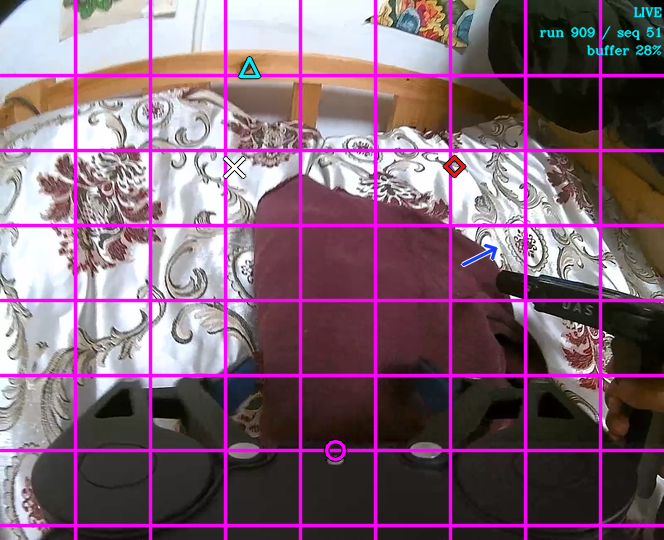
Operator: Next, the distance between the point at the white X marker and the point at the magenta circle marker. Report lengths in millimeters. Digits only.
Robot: 406
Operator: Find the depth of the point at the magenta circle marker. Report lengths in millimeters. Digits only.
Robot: 60
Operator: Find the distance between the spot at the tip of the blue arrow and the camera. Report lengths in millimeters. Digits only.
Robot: 357
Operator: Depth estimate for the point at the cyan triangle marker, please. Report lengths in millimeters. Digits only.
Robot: 393
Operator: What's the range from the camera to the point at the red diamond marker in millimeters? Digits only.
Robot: 417
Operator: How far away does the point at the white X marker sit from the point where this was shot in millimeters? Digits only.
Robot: 387
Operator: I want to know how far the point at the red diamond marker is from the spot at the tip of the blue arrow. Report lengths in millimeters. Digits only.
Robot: 147
